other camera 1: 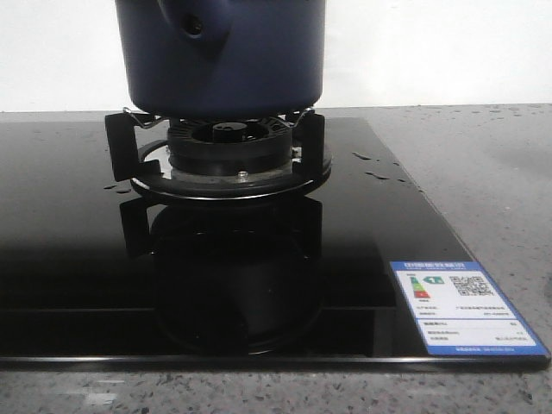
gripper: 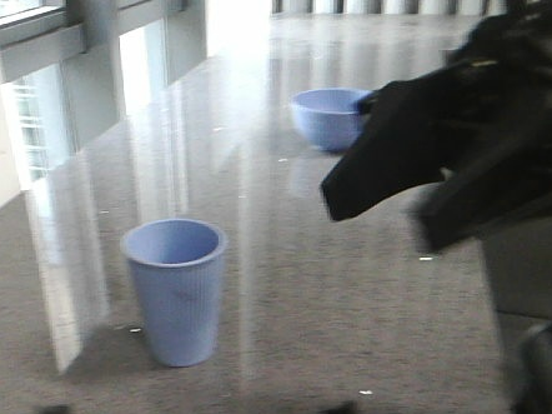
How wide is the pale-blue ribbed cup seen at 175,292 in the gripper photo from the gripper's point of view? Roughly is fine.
It's about 7 cm across.
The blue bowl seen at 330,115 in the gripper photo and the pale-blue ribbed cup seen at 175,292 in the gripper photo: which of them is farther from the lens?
The blue bowl is deeper.
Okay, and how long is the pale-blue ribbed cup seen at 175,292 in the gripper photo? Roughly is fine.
13 cm.
